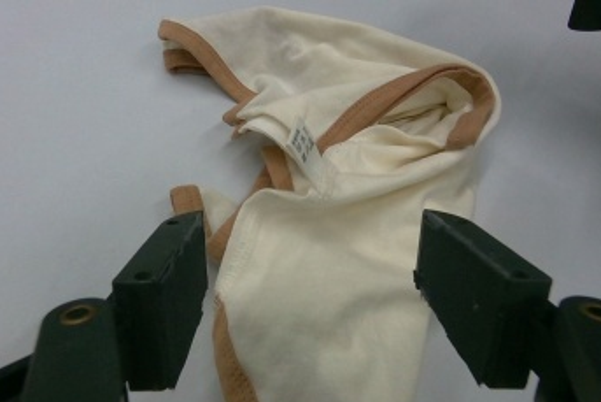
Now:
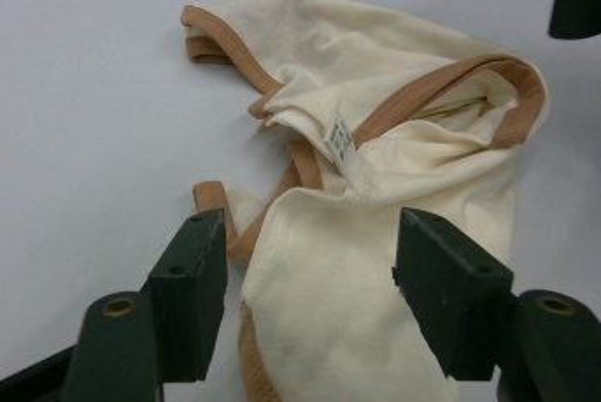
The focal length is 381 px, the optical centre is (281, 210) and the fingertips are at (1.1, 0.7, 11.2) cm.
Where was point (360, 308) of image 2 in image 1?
[323, 297]
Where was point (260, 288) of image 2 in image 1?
[232, 283]
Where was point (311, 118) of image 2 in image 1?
[280, 125]
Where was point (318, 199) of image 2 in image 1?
[283, 198]
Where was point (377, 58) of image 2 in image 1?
[344, 68]
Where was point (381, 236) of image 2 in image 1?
[344, 232]
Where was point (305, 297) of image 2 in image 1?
[274, 289]
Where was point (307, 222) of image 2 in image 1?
[276, 220]
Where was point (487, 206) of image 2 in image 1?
[447, 203]
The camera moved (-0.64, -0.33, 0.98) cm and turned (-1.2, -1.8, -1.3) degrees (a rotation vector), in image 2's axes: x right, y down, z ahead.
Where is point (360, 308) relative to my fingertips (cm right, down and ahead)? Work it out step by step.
Same point in image 1: (323, 297)
Lens distortion: small
Corrected for the turn = (323, 297) rotated by (1.2, 1.8, 1.3) degrees = (333, 290)
Parallax in x = 333 - 360 = -27 px
Pixels from centre = 333 - 281 = 52 px
Depth = (focal length * move right - pixels from centre * move ahead) / parallax = (381 * (-0.64) - 52 * 0.98) / (-27) = (-243.84 - 50.96) / (-27) = -294.8 / (-27) = 10.9 cm
Right of the camera = (x - centre x) * depth / focal length = (360 - 281) * 10.9 / 381 = 2.3 cm
Down from the camera = (y - centre y) * depth / focal length = (308 - 210) * 10.9 / 381 = 2.8 cm
Offset = (right, down, depth) - fingertips = (2.3, 2.8, 10.9) - (1.1, 0.7, 11.2) = (1.2, 2.1, -0.3) cm
Is that point where the fingertips would close? no
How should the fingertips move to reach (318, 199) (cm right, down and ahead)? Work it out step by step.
Same point in image 1: (283, 198)
Lens distortion: small
Corrected for the turn = (283, 198) rotated by (1.2, 1.8, 1.3) degrees = (295, 190)
Parallax in x = 295 - 318 = -23 px
Pixels from centre = 295 - 281 = 14 px
Depth = (focal length * move right - pixels from centre * move ahead) / parallax = (381 * (-0.64) - 14 * 0.98) / (-23) = (-243.84 - 13.72) / (-23) = -257.56 / (-23) = 11.2 cm
Right of the camera = (x - centre x) * depth / focal length = (318 - 281) * 11.2 / 381 = 1.1 cm
Down from the camera = (y - centre y) * depth / focal length = (199 - 210) * 11.2 / 381 = -0.3 cm
Offset = (right, down, depth) - fingertips = (1.1, -0.3, 11.2) - (1.1, 0.7, 11.2) = (0.0, -1.0, 0.0) cm
Is that point where the fingertips would close? yes
